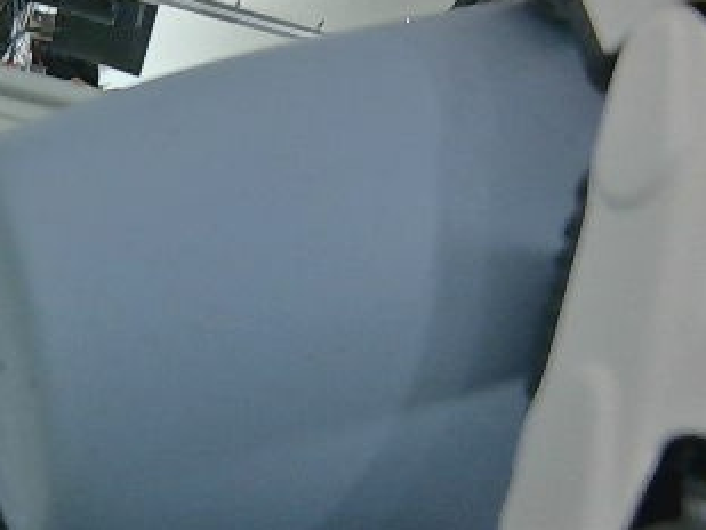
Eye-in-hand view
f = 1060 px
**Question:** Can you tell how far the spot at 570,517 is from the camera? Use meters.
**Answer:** It's 0.090 meters away.

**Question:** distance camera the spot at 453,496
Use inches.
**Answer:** Maybe 4.4 inches.

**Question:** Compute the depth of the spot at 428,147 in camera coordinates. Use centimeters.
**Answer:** Somewhere near 11.5 centimeters.

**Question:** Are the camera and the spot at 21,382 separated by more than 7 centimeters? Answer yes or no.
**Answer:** Yes.

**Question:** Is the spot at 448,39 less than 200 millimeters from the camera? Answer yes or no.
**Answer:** Yes.

